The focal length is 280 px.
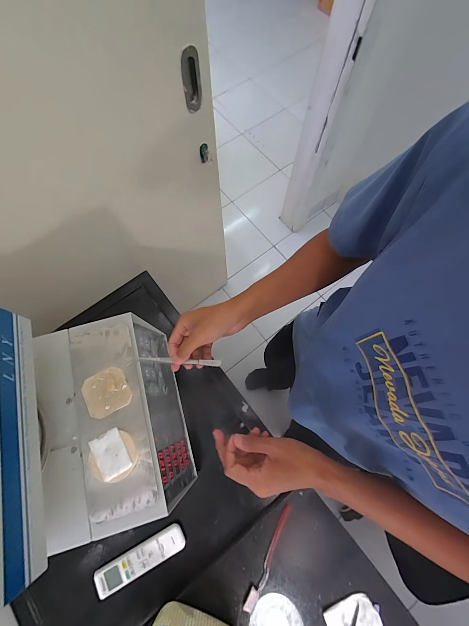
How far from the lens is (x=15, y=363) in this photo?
33.2 cm

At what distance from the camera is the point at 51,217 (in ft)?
2.00

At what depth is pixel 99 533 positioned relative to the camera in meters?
0.39

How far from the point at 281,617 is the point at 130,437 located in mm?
891

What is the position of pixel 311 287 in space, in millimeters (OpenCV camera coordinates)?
(125, -41, 449)

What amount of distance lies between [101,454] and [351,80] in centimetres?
120.0

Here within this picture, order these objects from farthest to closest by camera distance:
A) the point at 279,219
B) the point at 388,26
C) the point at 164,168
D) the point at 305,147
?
the point at 279,219 → the point at 305,147 → the point at 388,26 → the point at 164,168

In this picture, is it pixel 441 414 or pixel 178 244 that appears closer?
pixel 441 414

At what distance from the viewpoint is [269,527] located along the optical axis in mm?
570

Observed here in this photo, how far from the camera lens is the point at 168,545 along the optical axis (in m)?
0.56

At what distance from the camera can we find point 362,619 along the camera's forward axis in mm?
515

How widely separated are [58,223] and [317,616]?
967 millimetres

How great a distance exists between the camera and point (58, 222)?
0.63 metres

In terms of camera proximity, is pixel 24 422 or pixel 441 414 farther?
pixel 24 422

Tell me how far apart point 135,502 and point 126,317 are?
0.29 metres

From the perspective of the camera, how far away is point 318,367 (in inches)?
16.70

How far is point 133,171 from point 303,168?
3.032ft

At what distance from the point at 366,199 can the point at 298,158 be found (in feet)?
3.62

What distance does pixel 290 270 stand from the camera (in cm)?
43.1

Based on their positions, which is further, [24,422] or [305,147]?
[305,147]

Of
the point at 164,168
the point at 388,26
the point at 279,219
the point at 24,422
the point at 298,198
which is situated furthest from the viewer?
the point at 279,219

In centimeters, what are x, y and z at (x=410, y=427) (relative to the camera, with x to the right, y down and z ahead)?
(17.1, 11.1, 26.8)

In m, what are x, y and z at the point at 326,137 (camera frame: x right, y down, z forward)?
(0.359, -0.681, 1.072)
